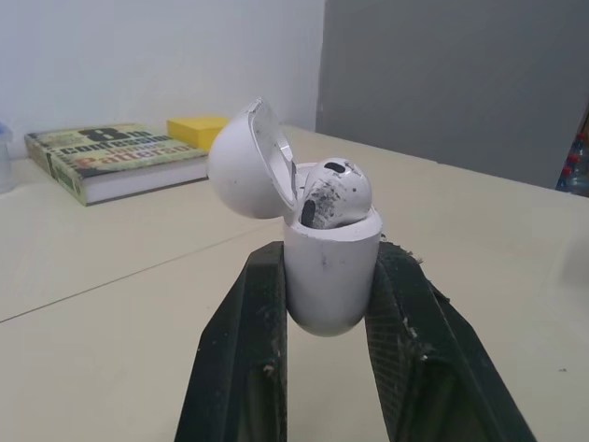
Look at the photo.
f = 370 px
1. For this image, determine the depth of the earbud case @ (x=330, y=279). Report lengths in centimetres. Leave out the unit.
7.2
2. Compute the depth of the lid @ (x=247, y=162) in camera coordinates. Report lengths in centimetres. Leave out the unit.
6.7
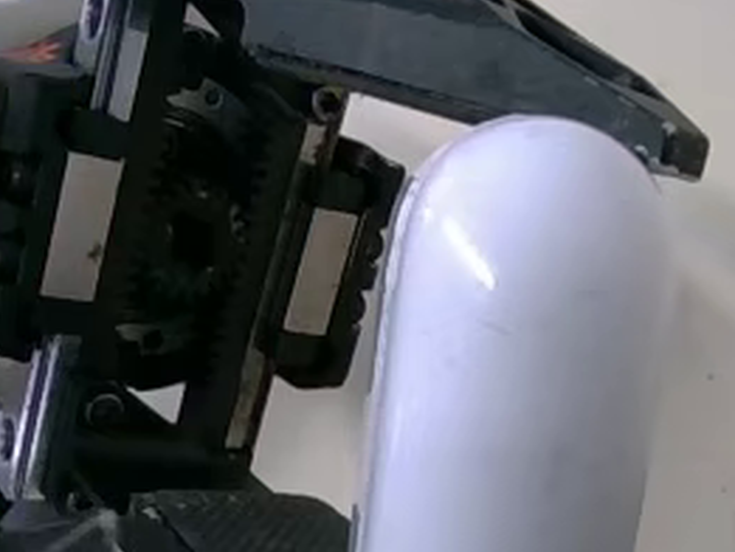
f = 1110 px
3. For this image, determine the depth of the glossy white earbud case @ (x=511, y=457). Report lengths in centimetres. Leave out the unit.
7.7
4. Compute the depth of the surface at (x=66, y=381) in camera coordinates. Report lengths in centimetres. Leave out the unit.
14.8
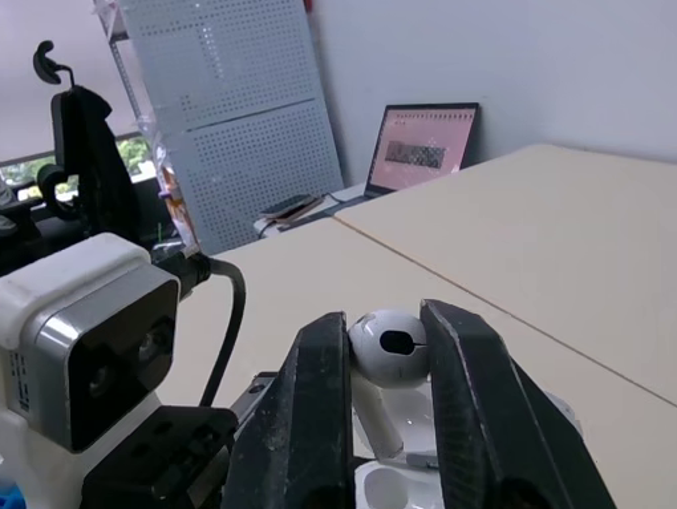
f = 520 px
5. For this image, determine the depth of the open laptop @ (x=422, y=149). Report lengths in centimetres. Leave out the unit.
104.1
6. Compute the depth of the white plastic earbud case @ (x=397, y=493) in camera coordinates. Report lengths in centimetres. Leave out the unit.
11.2
